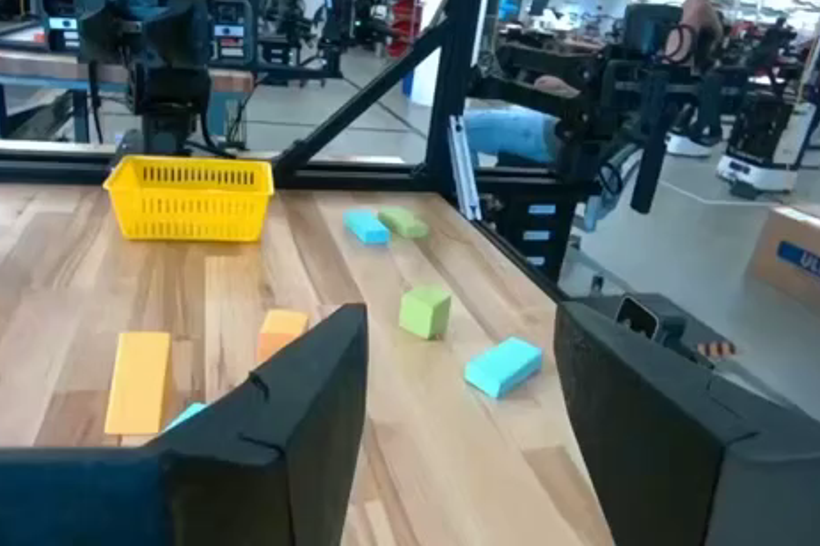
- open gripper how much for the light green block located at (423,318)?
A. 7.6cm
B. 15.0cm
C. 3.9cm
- C
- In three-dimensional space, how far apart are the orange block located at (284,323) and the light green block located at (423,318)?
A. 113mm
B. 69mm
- A
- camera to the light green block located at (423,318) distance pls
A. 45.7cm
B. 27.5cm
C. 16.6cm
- A
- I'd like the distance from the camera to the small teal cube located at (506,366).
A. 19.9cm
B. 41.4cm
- B
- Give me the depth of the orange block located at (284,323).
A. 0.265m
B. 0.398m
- B
